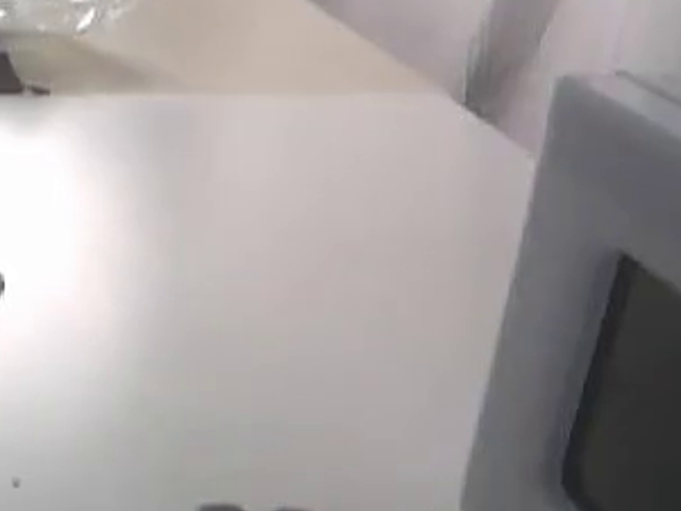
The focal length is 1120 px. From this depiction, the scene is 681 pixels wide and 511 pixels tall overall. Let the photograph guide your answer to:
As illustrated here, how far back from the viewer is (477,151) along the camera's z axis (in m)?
1.129

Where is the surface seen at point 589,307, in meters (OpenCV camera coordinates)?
(0.107, 0.023, 0.497)

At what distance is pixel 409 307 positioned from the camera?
2.664 feet

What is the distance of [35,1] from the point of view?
120.4cm

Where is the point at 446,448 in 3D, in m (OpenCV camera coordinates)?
(0.062, 0.114, 0.663)

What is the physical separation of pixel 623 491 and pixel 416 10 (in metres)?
0.873

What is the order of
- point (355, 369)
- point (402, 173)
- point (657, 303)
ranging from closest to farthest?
point (657, 303) < point (355, 369) < point (402, 173)

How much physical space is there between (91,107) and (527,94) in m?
0.430

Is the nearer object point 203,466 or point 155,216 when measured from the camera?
point 203,466

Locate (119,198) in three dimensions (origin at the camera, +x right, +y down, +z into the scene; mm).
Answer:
(-180, -46, 903)

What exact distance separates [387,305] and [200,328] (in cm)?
14.5

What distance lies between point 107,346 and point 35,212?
202 millimetres

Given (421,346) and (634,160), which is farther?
(421,346)

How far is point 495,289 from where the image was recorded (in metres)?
0.860

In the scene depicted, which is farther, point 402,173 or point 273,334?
point 402,173

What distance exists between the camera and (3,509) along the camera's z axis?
1.807ft

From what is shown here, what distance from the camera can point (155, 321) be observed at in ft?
2.421

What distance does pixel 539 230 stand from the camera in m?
0.523

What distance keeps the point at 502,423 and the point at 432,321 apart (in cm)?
23.9

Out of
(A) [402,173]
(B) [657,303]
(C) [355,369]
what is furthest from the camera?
(A) [402,173]

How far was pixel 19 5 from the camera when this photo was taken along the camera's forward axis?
1.192 meters

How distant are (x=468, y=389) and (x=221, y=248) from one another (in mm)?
233

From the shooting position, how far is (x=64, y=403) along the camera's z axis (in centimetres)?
64.2
